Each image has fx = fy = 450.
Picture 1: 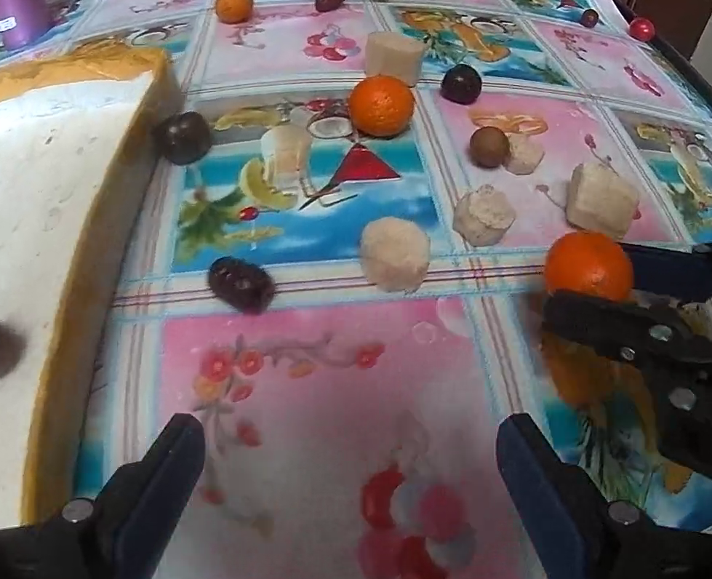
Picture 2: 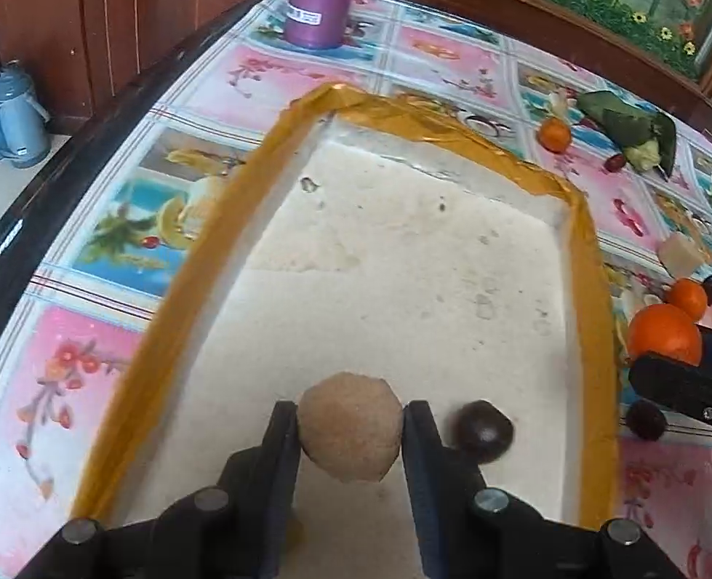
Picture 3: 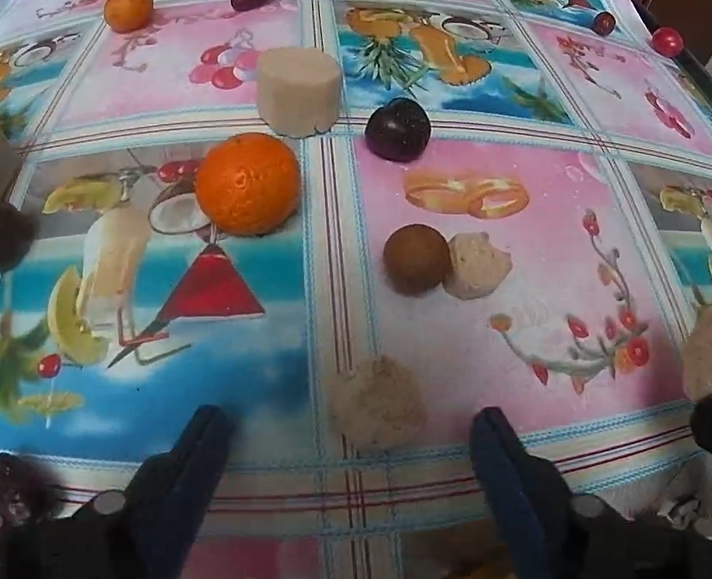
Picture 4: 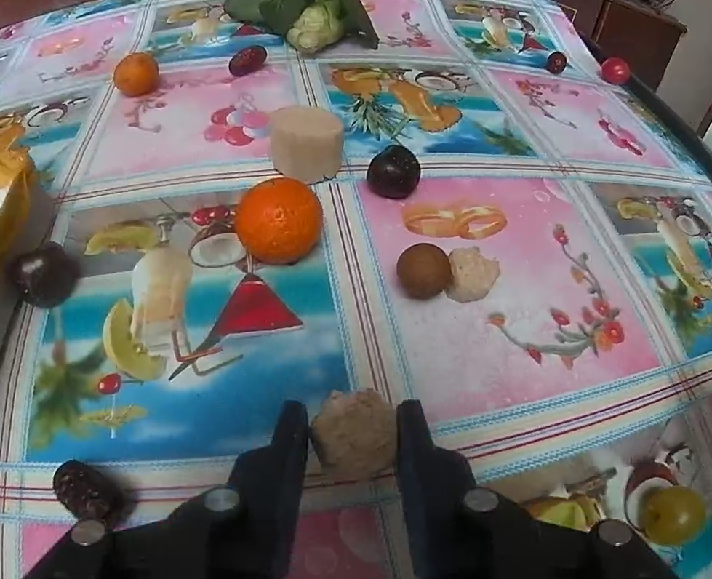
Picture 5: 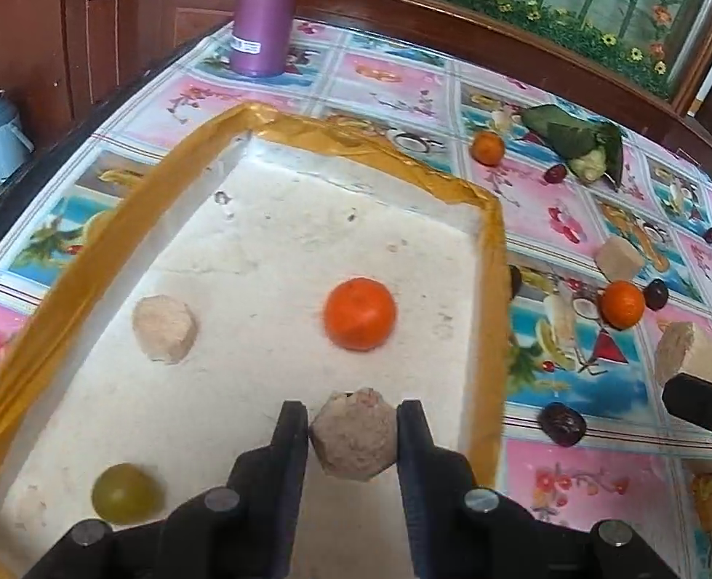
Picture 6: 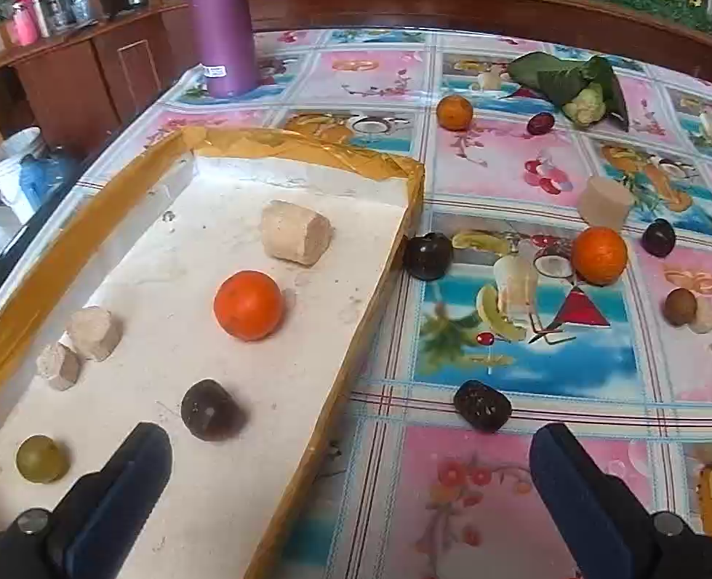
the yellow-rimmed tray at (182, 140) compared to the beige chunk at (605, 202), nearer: The beige chunk
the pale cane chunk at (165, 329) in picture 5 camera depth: 19 centimetres
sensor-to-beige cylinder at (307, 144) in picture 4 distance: 19 centimetres
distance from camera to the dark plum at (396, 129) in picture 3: 16 centimetres
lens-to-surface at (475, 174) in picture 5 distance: 38 centimetres
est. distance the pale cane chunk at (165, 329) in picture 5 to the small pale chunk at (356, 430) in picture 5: 12 centimetres
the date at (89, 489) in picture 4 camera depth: 10 centimetres
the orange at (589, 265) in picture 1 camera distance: 14 centimetres
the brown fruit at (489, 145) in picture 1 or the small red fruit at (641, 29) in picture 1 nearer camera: The brown fruit
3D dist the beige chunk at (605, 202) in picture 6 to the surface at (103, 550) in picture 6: 30 centimetres
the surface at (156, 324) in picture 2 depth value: 14 centimetres
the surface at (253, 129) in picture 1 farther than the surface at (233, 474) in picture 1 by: 9 centimetres
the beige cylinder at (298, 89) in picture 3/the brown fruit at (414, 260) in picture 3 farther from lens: The beige cylinder
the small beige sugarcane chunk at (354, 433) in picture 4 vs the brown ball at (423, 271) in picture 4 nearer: The small beige sugarcane chunk
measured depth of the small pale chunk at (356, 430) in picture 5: 11 centimetres
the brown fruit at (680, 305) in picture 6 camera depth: 21 centimetres
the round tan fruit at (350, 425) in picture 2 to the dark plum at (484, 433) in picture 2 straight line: 8 centimetres
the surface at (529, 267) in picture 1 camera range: 19 centimetres
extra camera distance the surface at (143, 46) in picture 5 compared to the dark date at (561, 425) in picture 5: 96 centimetres
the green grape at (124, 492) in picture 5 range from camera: 13 centimetres
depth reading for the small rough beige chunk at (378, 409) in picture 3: 11 centimetres
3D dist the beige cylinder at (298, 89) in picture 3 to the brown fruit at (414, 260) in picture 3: 8 centimetres
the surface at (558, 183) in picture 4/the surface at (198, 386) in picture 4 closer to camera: The surface at (198, 386) in picture 4
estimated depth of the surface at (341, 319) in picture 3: 14 centimetres
